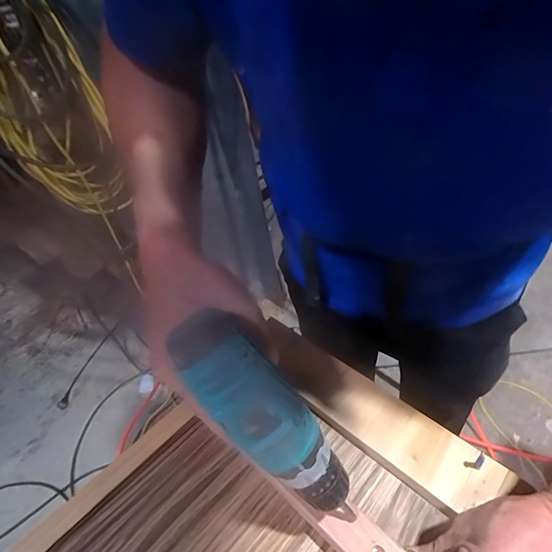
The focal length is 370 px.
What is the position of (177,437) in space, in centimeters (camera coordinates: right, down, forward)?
(-11.3, 19.3, 44.8)

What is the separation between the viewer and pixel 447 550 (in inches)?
10.63

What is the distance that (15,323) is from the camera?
208.0 cm

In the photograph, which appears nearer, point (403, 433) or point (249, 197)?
point (403, 433)

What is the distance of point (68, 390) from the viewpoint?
1.612 meters

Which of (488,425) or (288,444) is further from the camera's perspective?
(488,425)

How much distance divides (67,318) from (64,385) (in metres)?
0.434

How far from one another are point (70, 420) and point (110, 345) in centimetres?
34.6

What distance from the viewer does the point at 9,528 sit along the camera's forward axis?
1282 mm

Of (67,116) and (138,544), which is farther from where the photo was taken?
(67,116)

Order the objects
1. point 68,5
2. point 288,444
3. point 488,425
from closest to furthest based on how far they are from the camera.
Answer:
point 288,444
point 68,5
point 488,425

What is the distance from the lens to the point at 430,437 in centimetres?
37.6

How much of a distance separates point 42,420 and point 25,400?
160mm

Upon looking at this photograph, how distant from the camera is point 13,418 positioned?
5.251ft

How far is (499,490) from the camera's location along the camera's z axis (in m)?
0.325

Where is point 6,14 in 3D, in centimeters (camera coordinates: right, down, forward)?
(-54.6, -53.7, 87.3)

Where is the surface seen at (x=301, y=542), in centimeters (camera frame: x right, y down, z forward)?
(2.7, 25.8, 34.7)

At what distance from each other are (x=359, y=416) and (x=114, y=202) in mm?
798

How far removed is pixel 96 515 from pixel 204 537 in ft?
0.402

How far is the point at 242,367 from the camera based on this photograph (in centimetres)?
22.4

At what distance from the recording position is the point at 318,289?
48.8 cm

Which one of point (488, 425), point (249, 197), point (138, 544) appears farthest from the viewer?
point (249, 197)

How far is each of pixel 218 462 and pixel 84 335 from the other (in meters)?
1.645
